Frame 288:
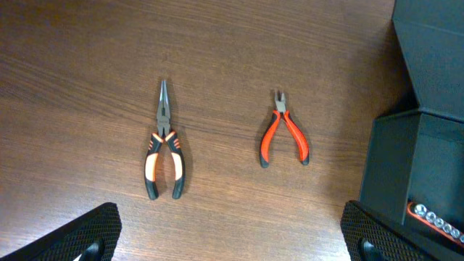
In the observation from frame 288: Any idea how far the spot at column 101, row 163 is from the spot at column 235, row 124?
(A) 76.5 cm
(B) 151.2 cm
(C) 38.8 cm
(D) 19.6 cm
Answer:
D
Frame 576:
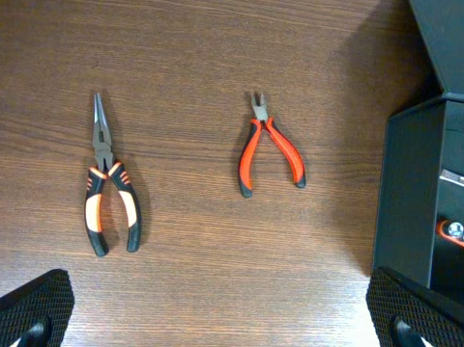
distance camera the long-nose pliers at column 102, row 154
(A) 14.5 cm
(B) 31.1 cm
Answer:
B
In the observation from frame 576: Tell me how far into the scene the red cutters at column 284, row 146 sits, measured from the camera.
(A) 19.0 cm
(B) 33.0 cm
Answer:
B
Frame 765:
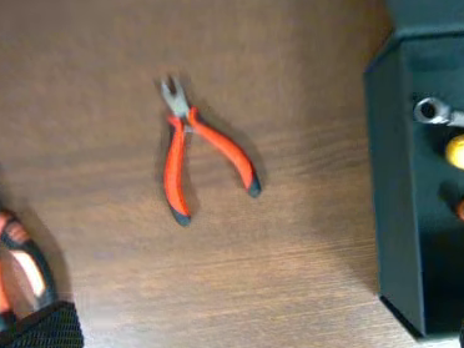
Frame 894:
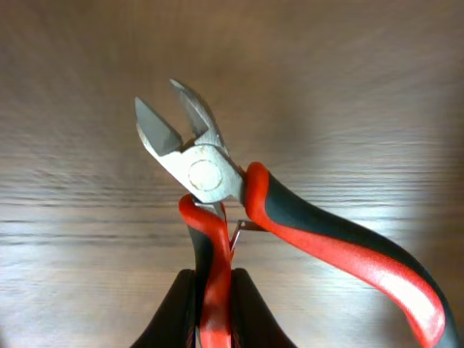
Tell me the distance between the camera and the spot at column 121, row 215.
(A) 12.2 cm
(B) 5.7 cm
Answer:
A
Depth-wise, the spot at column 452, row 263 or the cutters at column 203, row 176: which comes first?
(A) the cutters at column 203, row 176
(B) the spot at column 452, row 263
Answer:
A
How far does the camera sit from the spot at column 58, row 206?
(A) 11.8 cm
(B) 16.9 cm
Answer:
A
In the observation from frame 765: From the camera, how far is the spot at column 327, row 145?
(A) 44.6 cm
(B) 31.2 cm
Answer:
B
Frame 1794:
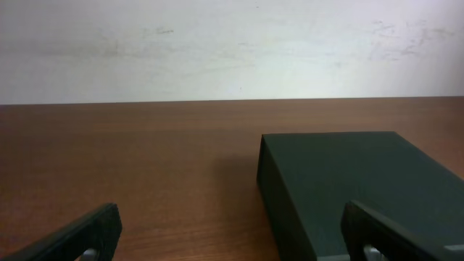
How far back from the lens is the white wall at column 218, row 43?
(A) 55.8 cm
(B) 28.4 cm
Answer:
A
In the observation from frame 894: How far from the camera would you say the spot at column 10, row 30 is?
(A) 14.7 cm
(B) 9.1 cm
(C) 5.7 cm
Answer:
B
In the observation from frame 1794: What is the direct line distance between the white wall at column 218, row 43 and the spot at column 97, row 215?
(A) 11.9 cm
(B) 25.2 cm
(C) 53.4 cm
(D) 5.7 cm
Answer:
C
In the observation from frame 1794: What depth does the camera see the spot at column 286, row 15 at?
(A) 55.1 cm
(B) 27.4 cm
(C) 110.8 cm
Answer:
A
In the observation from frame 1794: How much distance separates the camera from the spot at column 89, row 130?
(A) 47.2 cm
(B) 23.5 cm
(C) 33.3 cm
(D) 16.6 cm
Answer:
A
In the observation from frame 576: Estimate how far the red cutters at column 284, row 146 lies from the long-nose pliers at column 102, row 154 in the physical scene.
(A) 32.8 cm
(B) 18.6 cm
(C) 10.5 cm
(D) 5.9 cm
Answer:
B
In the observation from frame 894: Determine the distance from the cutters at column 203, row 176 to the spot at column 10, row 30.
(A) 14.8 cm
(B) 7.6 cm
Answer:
B
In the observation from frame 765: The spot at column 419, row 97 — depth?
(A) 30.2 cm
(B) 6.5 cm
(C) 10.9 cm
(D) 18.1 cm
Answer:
A
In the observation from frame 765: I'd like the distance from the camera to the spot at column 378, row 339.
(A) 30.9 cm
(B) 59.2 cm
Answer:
A
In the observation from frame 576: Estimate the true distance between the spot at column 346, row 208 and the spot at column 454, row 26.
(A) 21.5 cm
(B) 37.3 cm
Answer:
A
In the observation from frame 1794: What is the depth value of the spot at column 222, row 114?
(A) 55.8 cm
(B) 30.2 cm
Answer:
A
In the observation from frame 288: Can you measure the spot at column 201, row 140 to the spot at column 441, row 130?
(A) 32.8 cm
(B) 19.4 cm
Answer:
A
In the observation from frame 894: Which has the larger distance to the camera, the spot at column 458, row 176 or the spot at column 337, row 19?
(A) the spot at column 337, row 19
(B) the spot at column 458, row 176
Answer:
B
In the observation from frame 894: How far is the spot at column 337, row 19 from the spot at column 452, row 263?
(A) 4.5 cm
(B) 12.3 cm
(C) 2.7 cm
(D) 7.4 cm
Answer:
B
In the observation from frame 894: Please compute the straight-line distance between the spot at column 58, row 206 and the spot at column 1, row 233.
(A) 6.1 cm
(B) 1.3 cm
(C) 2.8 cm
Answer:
C
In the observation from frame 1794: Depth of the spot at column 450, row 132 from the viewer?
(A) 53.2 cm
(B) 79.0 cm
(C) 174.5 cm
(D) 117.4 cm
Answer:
A
